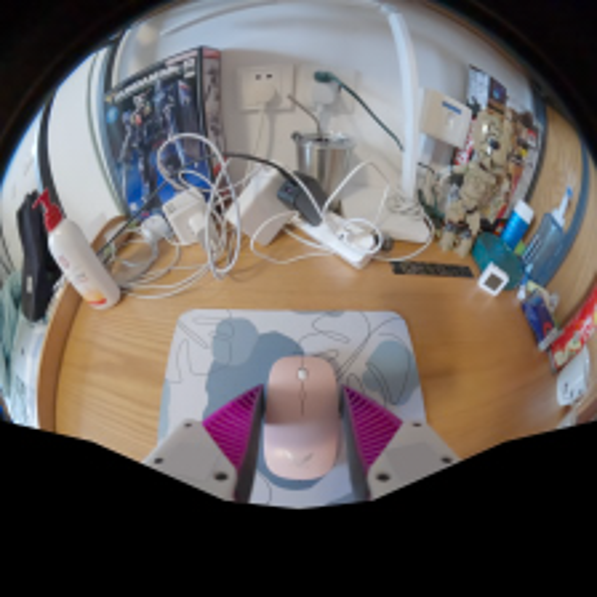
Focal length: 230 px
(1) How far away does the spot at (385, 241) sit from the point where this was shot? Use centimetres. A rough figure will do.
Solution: About 36 centimetres
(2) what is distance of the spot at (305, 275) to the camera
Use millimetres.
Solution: About 334 millimetres
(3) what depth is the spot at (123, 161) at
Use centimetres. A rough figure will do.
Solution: About 29 centimetres
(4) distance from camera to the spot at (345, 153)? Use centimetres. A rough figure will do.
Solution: About 31 centimetres
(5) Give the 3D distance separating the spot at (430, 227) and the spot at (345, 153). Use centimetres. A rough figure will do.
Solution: About 22 centimetres
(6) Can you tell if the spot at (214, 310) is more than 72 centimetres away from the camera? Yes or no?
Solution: No
